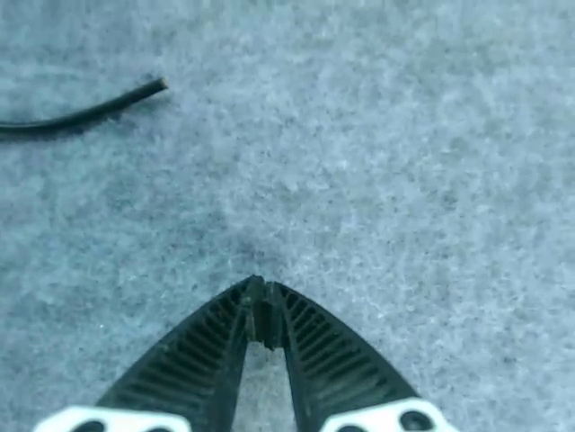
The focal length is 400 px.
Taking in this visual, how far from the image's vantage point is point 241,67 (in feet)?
0.446

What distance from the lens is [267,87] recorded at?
0.446 feet

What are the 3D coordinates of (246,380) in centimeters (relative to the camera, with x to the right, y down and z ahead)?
(-1.7, 5.2, 13.0)

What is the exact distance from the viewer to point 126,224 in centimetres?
13.4

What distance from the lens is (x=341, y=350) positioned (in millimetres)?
100

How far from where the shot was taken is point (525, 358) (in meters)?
0.130

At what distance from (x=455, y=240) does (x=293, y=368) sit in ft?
0.226

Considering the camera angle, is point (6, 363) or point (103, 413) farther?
point (6, 363)

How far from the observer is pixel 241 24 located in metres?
0.137

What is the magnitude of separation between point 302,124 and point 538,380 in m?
0.113

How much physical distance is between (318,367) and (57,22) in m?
0.140

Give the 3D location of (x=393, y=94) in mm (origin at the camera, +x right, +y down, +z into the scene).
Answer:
(32, -41, 137)

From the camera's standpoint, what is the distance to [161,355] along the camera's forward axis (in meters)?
0.095

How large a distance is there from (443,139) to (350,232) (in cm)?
4.4

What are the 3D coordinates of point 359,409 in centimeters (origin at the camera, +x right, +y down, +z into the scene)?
(1.3, 4.0, 8.5)

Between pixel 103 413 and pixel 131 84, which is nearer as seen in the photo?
pixel 103 413

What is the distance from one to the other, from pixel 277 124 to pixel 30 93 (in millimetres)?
85

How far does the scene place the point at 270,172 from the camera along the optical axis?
0.136 metres

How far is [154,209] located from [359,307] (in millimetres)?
74

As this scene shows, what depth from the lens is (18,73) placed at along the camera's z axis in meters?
0.138
